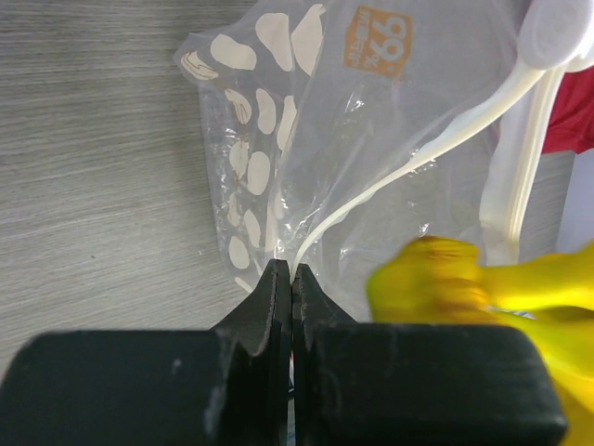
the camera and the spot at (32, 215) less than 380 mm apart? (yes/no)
yes
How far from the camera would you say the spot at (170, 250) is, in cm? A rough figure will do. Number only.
31
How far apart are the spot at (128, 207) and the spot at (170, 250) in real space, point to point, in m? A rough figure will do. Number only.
0.05
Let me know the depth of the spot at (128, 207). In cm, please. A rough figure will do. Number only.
29
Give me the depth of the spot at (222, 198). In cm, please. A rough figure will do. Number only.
32
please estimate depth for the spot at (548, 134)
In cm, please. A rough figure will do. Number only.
50
